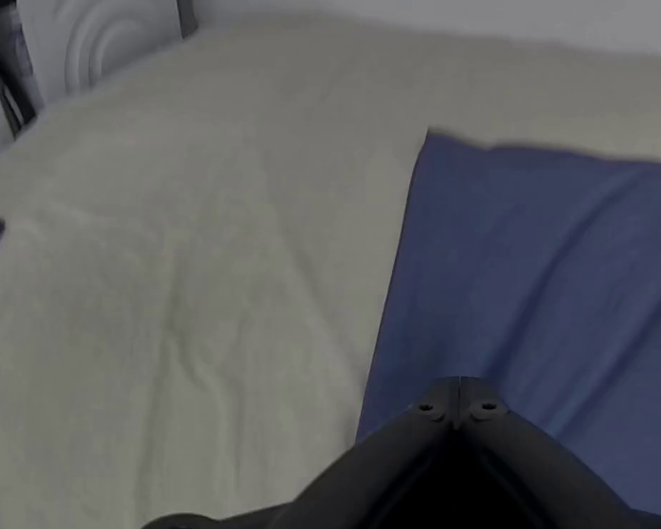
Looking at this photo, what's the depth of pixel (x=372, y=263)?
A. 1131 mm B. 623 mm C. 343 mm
C
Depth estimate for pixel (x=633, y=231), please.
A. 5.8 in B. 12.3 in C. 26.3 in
B
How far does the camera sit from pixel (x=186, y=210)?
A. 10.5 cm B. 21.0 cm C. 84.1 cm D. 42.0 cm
D
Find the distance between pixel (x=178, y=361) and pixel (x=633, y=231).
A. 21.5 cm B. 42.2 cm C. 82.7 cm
B
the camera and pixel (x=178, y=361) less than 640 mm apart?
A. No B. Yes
B
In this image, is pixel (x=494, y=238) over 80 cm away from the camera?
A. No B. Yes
A
